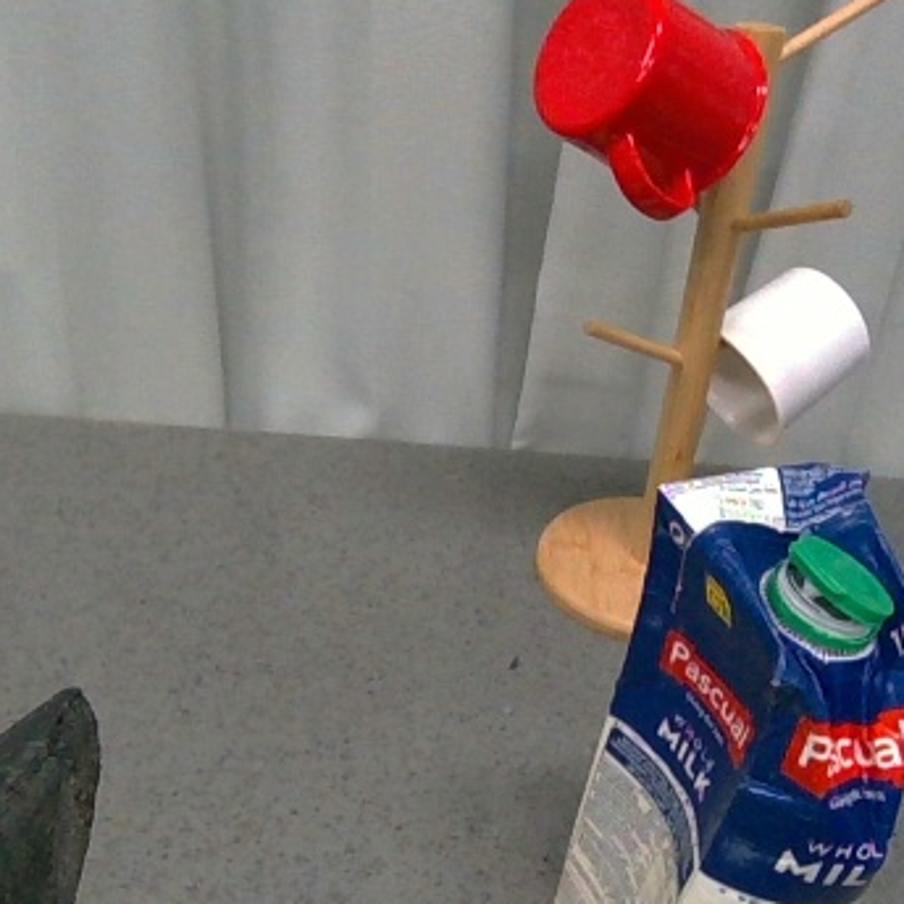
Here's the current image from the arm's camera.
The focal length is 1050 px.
Am I right that the red cup is wider than 2 inches? Yes or no?
Yes
How far do you reckon the red cup seen at [647, 90] is from the milk seen at [760, 763]? In inches, please. Just the number.
10
From where the camera stands, is the red cup or the milk closer?
milk
